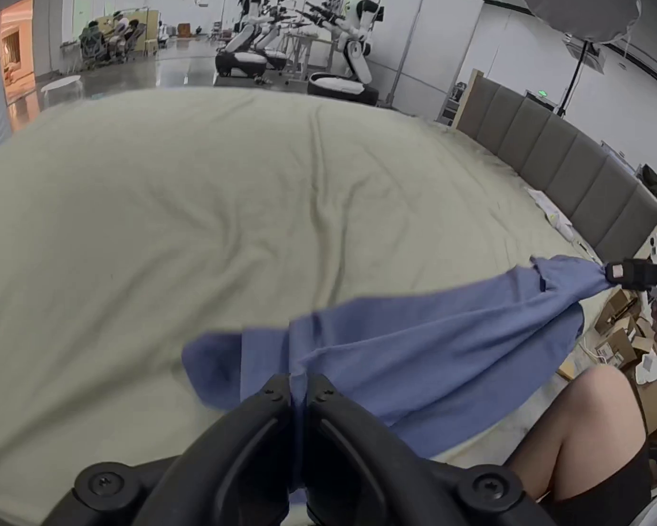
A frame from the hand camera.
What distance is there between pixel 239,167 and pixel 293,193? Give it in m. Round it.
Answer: Approximately 0.11 meters.
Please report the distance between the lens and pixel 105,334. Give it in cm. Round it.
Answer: The camera is 17 centimeters from pixel 105,334.
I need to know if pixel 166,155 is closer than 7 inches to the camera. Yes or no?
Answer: no
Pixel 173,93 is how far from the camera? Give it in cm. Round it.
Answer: It's about 67 centimeters away.
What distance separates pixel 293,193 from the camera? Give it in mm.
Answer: Pixel 293,193 sits about 380 millimeters away.
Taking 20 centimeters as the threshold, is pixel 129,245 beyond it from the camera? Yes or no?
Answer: yes
